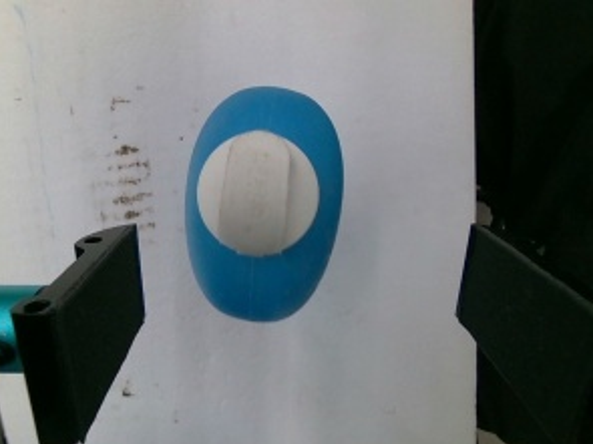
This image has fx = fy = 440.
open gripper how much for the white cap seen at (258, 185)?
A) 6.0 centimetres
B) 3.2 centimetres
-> B
